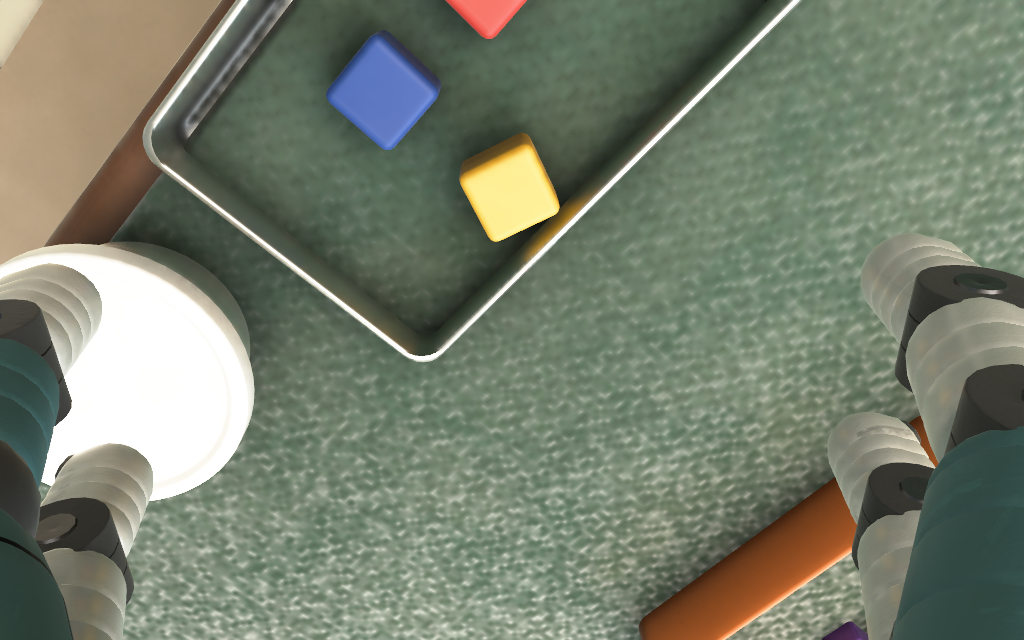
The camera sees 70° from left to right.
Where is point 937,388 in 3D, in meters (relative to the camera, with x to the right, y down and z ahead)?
(0.052, 0.008, 0.088)

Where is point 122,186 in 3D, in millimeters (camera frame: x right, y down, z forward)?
(-138, -47, 258)

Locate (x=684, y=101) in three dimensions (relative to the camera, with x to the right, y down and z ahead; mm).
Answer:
(54, -68, 228)

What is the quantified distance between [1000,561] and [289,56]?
231 mm

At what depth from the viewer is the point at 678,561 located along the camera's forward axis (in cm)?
33.1

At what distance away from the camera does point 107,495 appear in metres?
0.127

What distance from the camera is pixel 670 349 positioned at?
283mm

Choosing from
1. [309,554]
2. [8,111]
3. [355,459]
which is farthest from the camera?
[8,111]

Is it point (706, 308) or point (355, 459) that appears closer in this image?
point (706, 308)

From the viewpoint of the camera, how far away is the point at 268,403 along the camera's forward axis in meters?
0.287

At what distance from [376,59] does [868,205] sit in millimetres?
177

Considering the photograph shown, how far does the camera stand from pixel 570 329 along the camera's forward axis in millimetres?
277

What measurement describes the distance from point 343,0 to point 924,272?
18.7cm

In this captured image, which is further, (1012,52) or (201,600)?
(201,600)

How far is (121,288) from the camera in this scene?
0.224m

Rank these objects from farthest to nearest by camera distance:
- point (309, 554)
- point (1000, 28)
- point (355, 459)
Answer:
point (309, 554)
point (355, 459)
point (1000, 28)

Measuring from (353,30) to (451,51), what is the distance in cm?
3.1

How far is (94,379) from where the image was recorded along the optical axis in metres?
0.237

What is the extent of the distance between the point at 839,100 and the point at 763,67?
2.9 centimetres

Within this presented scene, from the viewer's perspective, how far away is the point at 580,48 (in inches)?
9.19

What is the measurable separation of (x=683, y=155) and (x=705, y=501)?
6.02 inches

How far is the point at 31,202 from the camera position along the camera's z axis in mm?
1001

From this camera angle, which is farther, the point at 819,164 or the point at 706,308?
the point at 706,308
